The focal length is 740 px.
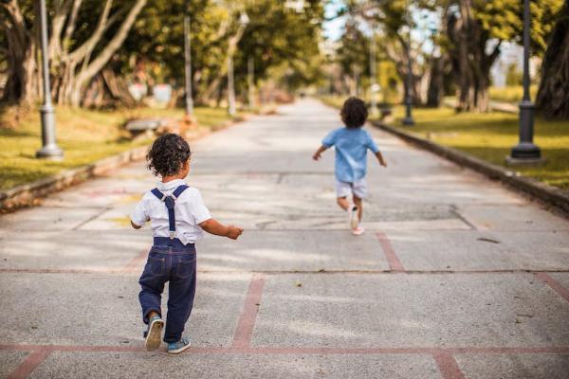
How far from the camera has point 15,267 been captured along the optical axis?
6293 millimetres

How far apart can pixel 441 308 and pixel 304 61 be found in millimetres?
69681

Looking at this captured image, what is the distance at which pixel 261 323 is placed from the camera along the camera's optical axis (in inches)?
186

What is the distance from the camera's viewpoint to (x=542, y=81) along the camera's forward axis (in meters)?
23.6

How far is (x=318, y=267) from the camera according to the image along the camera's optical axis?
6.26 m

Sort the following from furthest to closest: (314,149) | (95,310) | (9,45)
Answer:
1. (9,45)
2. (314,149)
3. (95,310)

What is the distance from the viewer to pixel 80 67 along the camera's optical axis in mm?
28094

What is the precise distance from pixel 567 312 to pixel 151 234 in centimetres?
435

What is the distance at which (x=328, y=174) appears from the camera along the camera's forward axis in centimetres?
1309

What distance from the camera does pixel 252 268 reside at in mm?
6254

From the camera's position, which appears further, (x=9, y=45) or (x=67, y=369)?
(x=9, y=45)

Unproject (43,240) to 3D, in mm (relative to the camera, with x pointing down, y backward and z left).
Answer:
(512, -7469, 2436)

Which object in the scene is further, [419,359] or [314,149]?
[314,149]

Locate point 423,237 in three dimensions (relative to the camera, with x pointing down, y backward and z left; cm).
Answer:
(49, -751, -141)

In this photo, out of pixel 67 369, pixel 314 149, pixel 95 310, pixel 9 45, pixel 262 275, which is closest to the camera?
pixel 67 369

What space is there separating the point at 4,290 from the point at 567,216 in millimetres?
6154

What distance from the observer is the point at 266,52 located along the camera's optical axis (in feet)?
179

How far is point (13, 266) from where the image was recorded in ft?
20.8

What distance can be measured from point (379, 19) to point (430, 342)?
38021 mm

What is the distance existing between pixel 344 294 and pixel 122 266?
6.67ft

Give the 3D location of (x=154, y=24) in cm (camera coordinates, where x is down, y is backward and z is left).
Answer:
(-720, -3222, 568)

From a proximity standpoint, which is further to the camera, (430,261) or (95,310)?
(430,261)

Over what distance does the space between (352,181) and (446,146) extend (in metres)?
9.92
